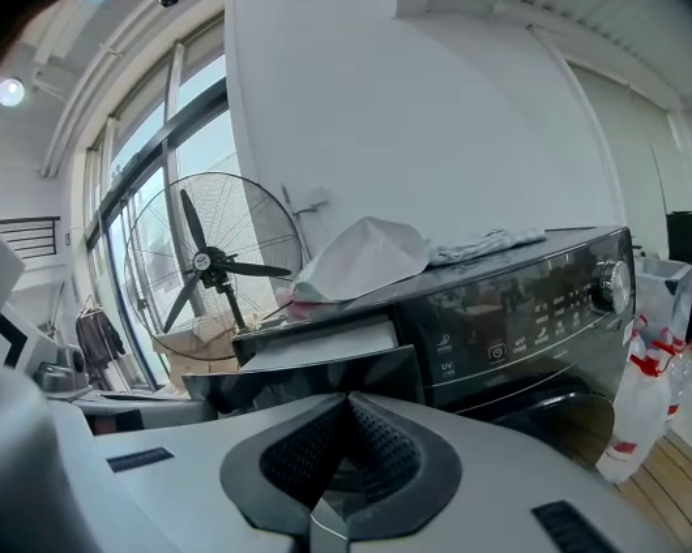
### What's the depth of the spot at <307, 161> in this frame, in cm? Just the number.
87.8

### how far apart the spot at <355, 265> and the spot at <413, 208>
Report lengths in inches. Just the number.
29.1

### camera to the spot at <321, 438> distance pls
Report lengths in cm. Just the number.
7.4

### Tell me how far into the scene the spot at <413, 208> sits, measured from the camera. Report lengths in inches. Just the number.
33.0

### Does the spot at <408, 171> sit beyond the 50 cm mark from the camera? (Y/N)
Y

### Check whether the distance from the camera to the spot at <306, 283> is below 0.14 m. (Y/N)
N

